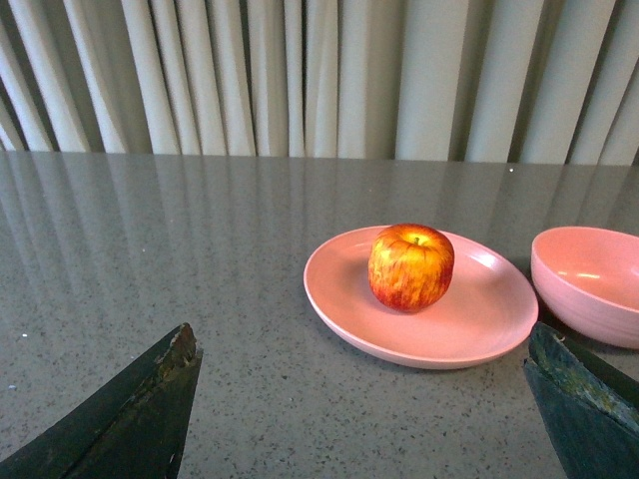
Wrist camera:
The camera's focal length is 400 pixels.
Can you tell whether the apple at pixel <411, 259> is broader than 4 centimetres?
yes
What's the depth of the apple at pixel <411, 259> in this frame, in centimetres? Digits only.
30.4
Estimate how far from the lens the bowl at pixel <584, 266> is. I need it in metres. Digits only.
0.375
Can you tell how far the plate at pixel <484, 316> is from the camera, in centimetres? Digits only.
33.5
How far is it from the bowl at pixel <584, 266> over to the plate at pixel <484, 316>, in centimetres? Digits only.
12.5
